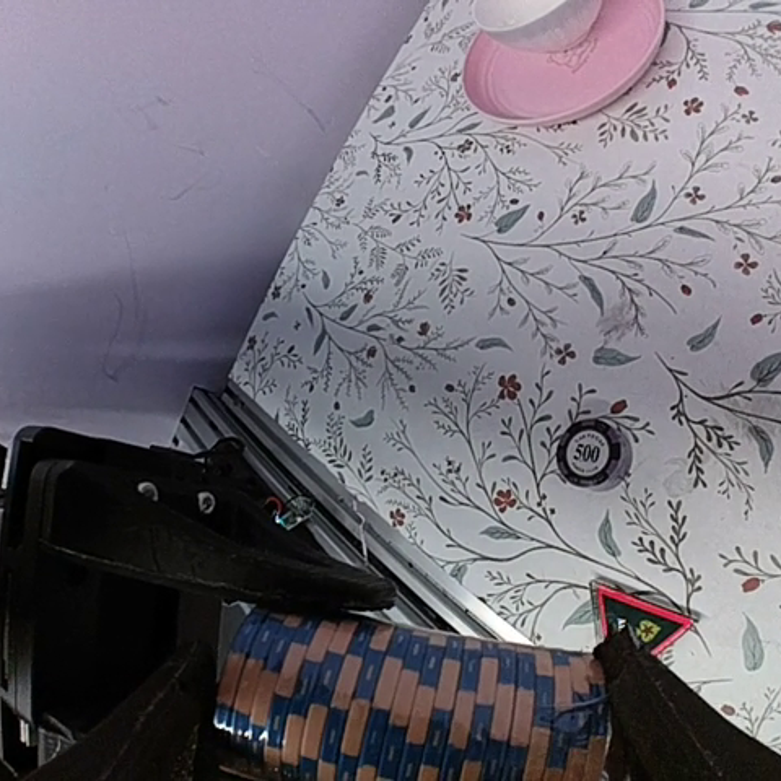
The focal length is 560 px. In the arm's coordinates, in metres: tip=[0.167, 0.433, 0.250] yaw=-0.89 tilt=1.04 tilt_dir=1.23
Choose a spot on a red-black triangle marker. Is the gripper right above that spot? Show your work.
Red-black triangle marker: pixel (654, 625)
Where the gripper would land: (406, 671)
Error right in the image ~ -0.024 m (measured parallel to the ground, though from here the point appears right of the landing spot)
Error up in the image ~ -0.011 m (measured parallel to the ground, though from here the point appears above the landing spot)
Image right, in the arm's axes = (cos(yaw), sin(yaw)) = (cos(-0.89), sin(-0.89)) = (0.629, -0.777)
Image up, in the arm's axes = (-sin(yaw), cos(yaw)) = (0.777, 0.629)
Move = error right * image right + error up * image up = -0.024 * (0.629, -0.777) + (-0.011) * (0.777, 0.629) = (-0.024, 0.012) m
New position = tip + move = (0.167, 0.433) + (-0.024, 0.012) = (0.143, 0.445) m
Distance to move = sqrt((-0.024)**2 + 0.012**2) = 0.027 m
Lined up (within 0.02 m)? 0.027 >= 0.02, so no
